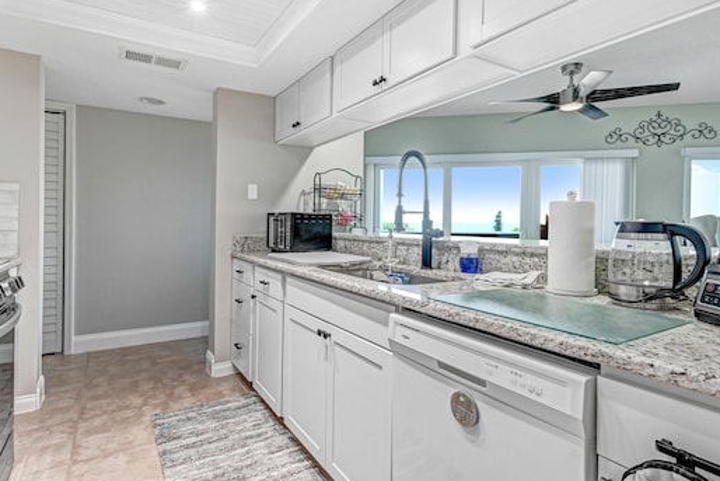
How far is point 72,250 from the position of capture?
3505 millimetres

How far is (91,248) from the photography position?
143 inches

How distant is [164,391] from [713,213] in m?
5.19

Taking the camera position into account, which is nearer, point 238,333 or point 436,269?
point 436,269

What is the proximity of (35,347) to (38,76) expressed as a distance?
167cm

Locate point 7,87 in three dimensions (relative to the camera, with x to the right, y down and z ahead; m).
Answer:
(-2.09, -0.90, 2.40)

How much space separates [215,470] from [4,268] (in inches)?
56.3

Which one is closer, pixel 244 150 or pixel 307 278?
pixel 307 278

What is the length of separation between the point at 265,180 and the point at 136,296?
5.77 ft

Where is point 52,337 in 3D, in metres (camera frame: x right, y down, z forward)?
(-2.67, 0.84, 3.53)

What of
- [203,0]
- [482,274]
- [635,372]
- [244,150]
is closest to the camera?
[635,372]

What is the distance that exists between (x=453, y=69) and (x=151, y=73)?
2.18 meters

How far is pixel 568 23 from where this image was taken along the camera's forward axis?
4.21 feet

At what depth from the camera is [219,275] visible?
3083mm

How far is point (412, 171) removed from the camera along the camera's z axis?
4.99 metres

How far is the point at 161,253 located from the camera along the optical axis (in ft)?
12.9

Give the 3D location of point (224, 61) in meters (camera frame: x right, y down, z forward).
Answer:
(-0.86, -1.14, 2.59)

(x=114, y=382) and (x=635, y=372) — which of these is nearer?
(x=635, y=372)

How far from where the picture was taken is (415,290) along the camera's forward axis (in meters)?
1.38

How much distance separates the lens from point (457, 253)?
1.97 m

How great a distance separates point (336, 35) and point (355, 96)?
332 millimetres

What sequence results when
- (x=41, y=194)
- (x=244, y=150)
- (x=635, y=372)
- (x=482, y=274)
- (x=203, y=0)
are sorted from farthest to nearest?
(x=244, y=150) → (x=41, y=194) → (x=203, y=0) → (x=482, y=274) → (x=635, y=372)

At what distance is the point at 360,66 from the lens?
219 cm
